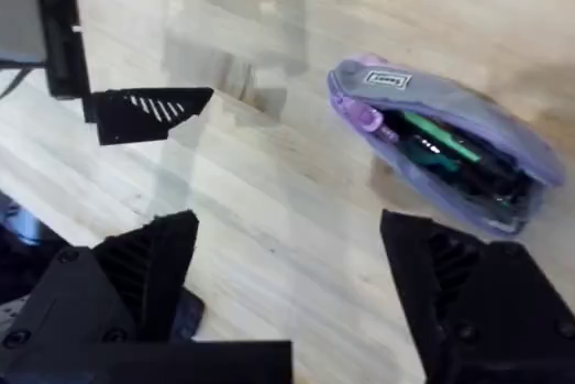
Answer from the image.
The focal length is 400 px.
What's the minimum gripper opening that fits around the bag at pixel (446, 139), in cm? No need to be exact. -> 9 cm.
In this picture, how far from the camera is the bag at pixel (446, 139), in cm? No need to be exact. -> 36 cm.
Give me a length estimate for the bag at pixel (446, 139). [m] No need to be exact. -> 0.22 m.
